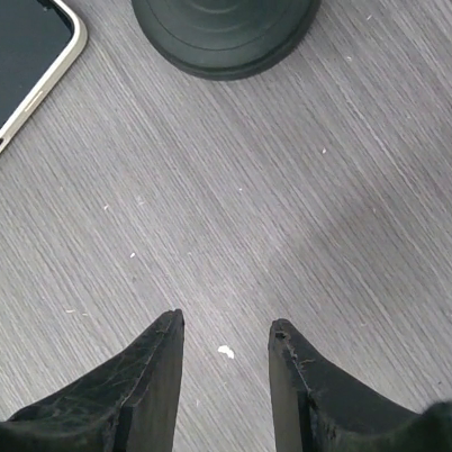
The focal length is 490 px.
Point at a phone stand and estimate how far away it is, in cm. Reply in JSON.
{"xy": [222, 38], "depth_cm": 27.3}
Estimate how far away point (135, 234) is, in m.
0.304
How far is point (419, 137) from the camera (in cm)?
27.3
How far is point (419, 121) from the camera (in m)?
0.273
